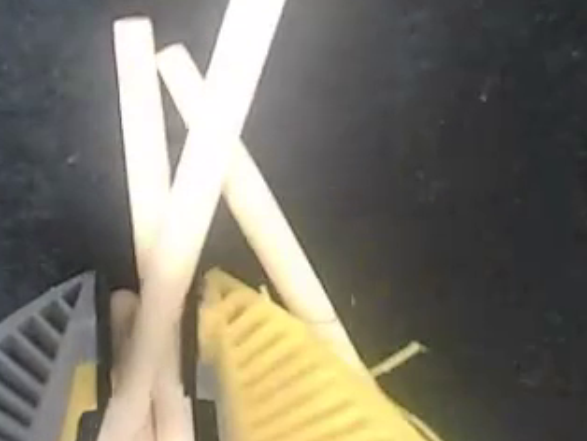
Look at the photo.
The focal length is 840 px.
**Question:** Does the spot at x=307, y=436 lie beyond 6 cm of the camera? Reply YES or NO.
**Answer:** YES

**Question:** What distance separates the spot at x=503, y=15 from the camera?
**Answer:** about 12.7 cm

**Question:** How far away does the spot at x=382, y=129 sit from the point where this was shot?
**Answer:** about 13.5 cm

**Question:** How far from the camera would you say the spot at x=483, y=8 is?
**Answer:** about 12.6 cm

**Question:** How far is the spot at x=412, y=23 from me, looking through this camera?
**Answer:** about 12.5 cm

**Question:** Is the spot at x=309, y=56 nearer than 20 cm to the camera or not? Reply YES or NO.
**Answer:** YES

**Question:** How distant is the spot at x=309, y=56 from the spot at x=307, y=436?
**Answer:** about 5.6 cm

